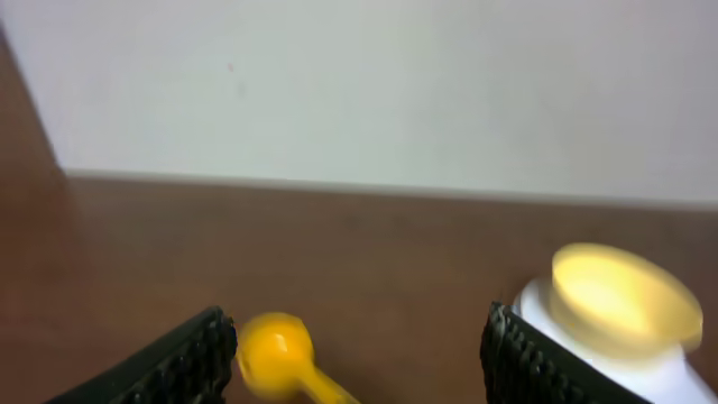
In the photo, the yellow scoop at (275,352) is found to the left of the gripper.
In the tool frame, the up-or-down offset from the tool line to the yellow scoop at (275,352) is 18.5 cm down.
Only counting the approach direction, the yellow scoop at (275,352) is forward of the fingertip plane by 15.6 cm.
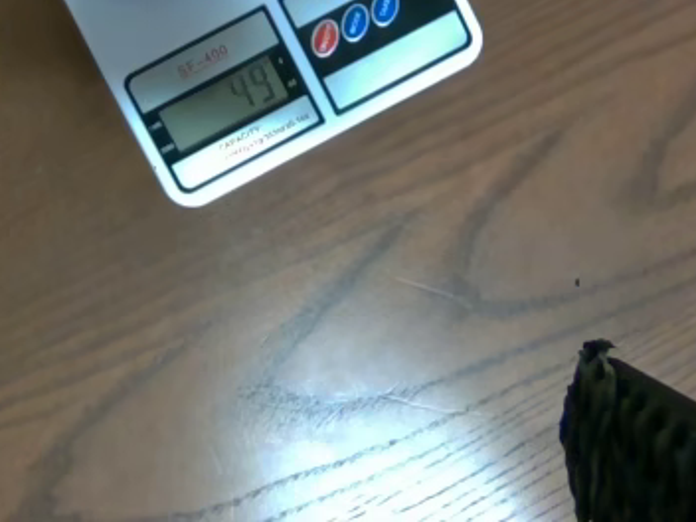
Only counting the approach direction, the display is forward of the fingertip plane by 18.5 cm.
